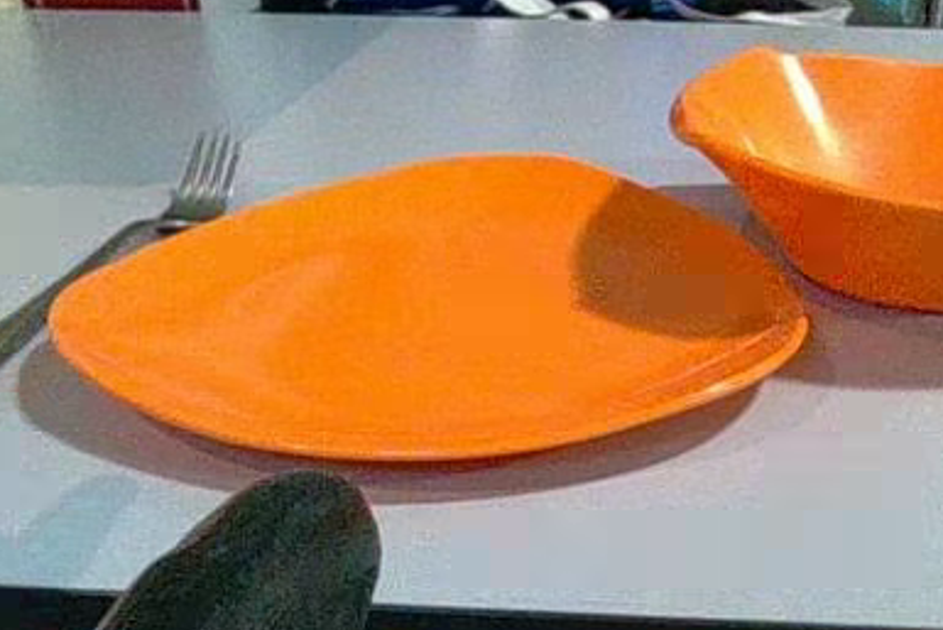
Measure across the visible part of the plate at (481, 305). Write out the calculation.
True size ≈ 20.6 cm
Endpoints: (83, 372), (764, 259)
Apparent size = sqrt((764 - 83)^2 + (372 - 259)^2) = 690 px
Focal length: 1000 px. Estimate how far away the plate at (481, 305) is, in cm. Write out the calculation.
Distance = focal length * true size / apparent size = 1000 * 20.6 / 690 = 29.9 cm
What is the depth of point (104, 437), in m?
0.26
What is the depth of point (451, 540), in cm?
22.7
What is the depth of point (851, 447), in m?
0.27
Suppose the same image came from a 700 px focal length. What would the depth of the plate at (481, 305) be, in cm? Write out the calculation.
Distance = focal length * true size / apparent size = 700 * 20.6 / 690 = 20.9 cm
